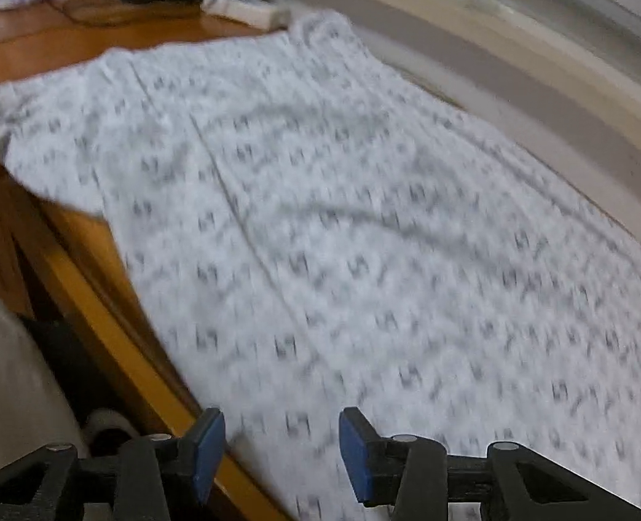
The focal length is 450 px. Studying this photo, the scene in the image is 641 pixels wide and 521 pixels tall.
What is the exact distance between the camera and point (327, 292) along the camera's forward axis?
22.9cm

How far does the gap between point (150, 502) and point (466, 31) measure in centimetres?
48.0

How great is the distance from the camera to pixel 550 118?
435 mm

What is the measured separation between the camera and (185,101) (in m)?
0.33

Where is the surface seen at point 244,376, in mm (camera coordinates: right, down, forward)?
(-31, 48, 187)

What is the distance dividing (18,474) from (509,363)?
21.8 centimetres

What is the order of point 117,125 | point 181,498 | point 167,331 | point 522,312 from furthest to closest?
point 117,125
point 522,312
point 167,331
point 181,498

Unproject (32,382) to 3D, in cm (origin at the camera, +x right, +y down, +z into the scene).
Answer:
(-15.5, 6.3, 21.0)

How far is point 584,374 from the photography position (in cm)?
22.8

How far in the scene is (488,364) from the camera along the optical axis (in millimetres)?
217

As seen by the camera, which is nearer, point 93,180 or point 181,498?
point 181,498

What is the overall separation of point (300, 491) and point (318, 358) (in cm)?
6.0

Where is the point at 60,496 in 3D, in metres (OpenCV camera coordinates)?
(-0.043, 0.039, 0.062)

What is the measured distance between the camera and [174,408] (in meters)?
0.18

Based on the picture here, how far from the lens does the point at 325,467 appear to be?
16.4 centimetres

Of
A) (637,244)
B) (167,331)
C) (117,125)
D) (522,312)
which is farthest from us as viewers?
(637,244)

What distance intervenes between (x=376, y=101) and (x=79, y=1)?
1.681 feet

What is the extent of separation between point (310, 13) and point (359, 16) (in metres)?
0.06

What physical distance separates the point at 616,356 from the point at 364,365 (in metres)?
0.17

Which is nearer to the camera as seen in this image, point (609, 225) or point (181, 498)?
point (181, 498)

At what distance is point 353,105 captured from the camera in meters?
0.41

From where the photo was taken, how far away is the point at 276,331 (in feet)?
0.68
